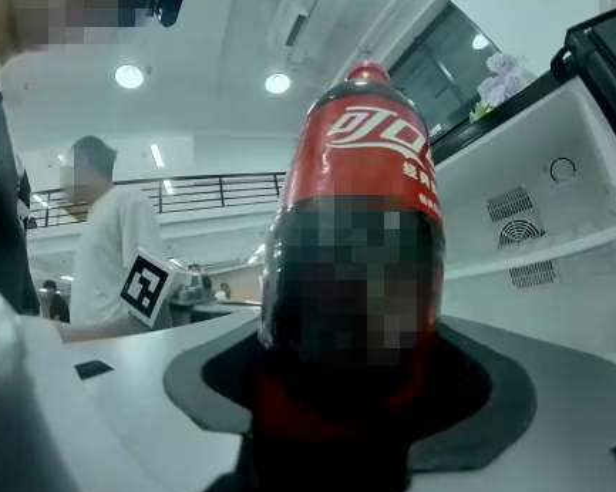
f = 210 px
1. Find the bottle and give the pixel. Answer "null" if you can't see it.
(357, 236)
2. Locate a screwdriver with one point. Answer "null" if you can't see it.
null
